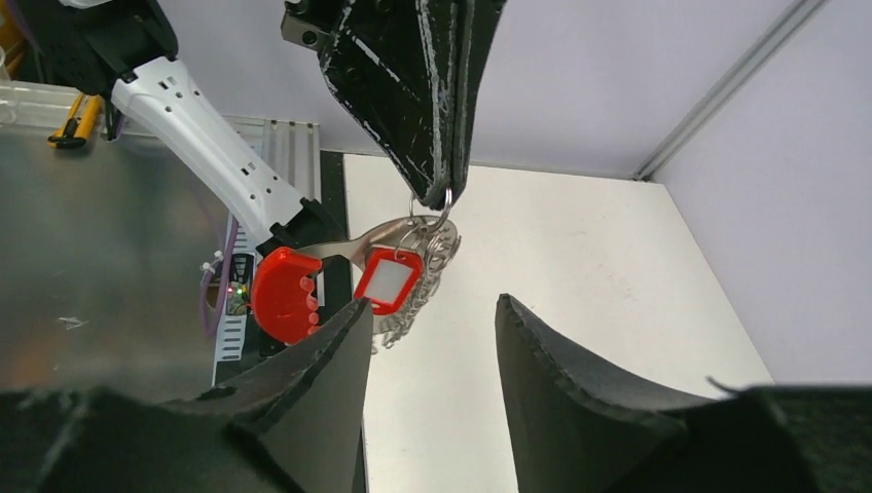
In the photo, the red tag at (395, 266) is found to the left of the gripper.
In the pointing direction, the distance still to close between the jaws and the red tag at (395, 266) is 21 mm.
